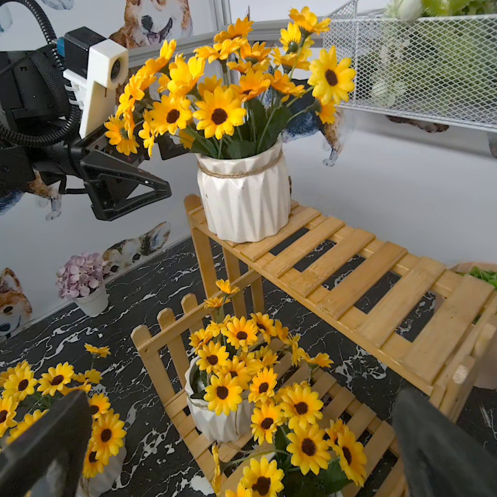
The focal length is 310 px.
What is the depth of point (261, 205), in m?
0.292
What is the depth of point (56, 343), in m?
0.609
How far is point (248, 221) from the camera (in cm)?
29.8
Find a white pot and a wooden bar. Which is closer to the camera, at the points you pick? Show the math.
White pot: pixel (244, 202), depth ≈ 28.9 cm
Wooden bar: pixel (381, 262), depth ≈ 26.1 cm
Comparison: 26.1 < 28.9
Closer to the camera: wooden bar
